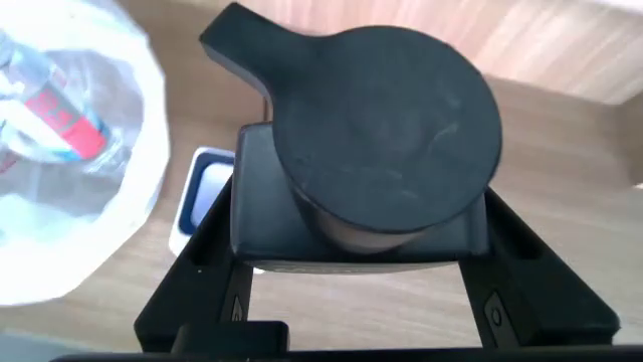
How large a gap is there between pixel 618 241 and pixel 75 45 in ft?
2.26

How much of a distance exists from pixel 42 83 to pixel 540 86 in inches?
23.56

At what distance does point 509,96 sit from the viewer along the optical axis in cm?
48.9

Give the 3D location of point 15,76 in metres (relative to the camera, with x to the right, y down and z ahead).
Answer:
(-0.230, -0.078, 0.250)

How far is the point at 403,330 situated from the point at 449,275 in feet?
0.28

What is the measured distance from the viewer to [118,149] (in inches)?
15.57

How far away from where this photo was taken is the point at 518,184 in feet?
1.47

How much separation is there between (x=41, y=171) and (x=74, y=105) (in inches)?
4.91

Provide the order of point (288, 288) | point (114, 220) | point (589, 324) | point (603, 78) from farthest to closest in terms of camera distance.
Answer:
point (603, 78) > point (288, 288) > point (114, 220) > point (589, 324)

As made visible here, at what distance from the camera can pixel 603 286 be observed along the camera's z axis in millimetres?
412

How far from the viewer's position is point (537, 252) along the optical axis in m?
0.08

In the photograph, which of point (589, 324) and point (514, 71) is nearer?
point (589, 324)

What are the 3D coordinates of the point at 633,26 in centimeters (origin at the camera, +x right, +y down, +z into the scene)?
(35.2, -17.0, 36.6)

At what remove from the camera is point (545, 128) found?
47.9 cm

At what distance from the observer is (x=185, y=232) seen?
0.32 metres

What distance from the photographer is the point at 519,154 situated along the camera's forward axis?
0.46m

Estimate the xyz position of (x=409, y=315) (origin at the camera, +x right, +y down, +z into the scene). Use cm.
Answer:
(10.3, 15.5, 37.3)

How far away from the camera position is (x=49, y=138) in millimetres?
299

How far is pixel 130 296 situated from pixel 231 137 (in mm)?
215

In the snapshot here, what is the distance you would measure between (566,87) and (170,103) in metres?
0.56

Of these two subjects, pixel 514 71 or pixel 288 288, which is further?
pixel 514 71

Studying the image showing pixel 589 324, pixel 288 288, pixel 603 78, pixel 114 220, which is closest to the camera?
pixel 589 324

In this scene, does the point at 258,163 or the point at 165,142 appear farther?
the point at 165,142
